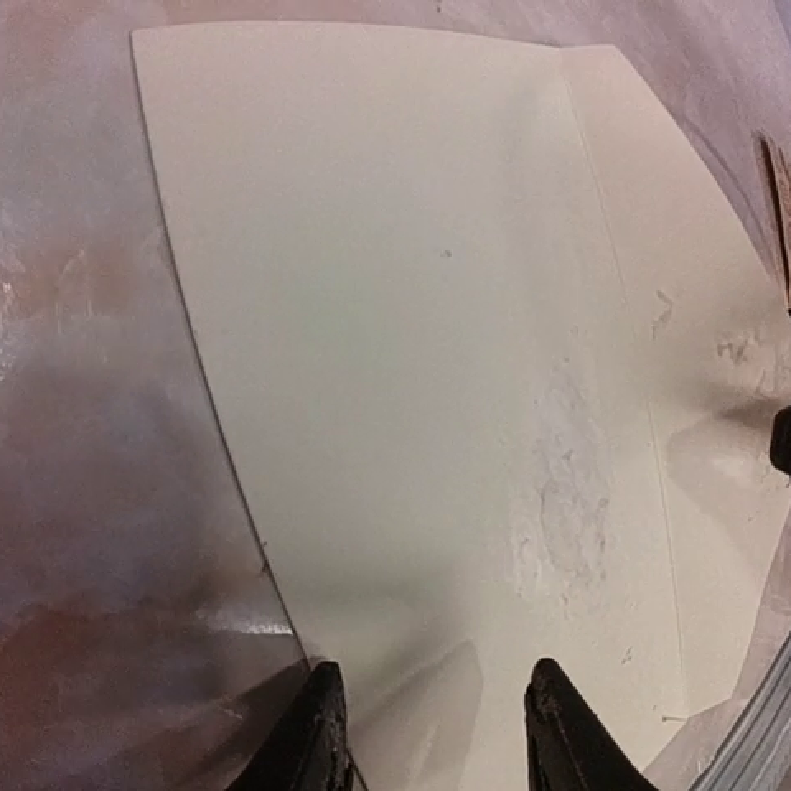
Camera frame vertical offset sign from the tool axis for the paper near x=501, y=353 ... up
L/R of the paper near x=501, y=353 w.r.t. gripper ... right
jaw tips to the paper near x=501, y=353 forward along the approach axis (cm) ... 5.7
